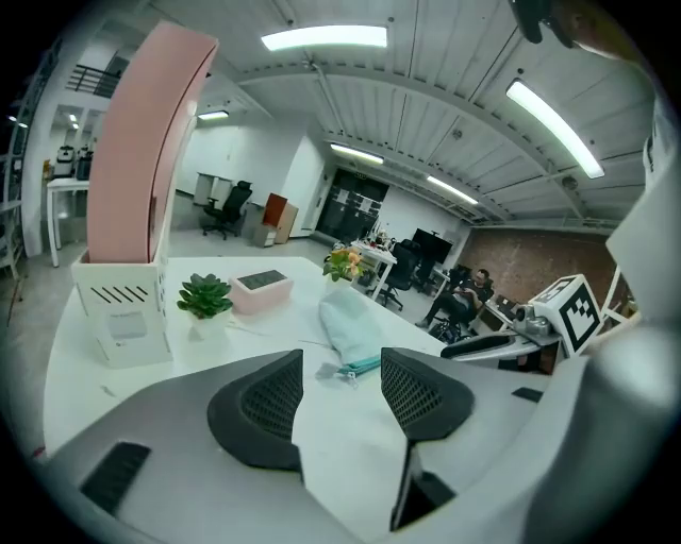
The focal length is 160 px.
[request] how far is the pouch at x=351, y=323 from point x=439, y=215 in real life
[m] Round it.
[reply] 5.2
[request] Of the two, point x=463, y=326 and the pouch at x=351, y=323, which one is farther back?
[reply] point x=463, y=326
[request] Of point x=439, y=215 and point x=285, y=166, which sits deeper in the scene?
[reply] point x=439, y=215
[request] I need to know if point x=261, y=234 is closer than 5.1 m to the camera.
[reply] yes
[request] Depth of point x=277, y=245 from the viewer, in m? Round it.
[reply] 3.2
[request] Say the depth of point x=319, y=132. [m] Round it.
[reply] 3.0
[request] From where this photo was taken, how far away is point x=243, y=179, in m? Round it.
[reply] 2.9
